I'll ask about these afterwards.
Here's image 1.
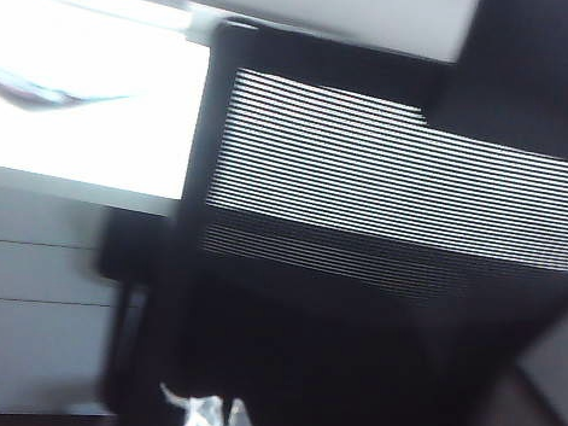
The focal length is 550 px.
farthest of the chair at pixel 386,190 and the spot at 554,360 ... The spot at 554,360
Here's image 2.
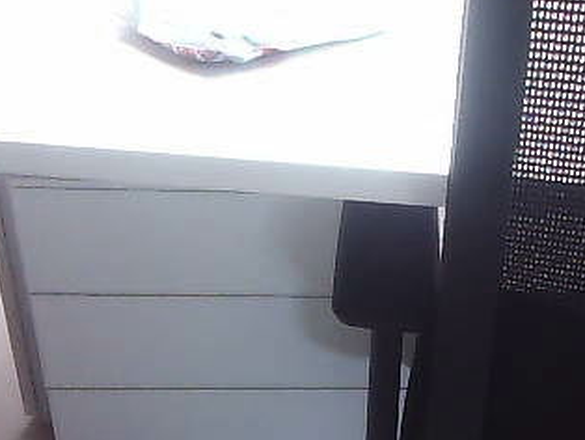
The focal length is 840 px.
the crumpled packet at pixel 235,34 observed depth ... 70.7 cm
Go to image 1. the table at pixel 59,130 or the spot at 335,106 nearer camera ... The spot at 335,106
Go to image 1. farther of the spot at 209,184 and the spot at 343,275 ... The spot at 343,275
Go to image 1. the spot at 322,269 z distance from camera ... 54.0 cm
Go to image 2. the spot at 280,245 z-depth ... 91.4 cm
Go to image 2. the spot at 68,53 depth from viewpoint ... 75.5 cm
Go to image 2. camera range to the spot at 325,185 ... 56.9 cm
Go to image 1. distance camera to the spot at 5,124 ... 63.8 cm
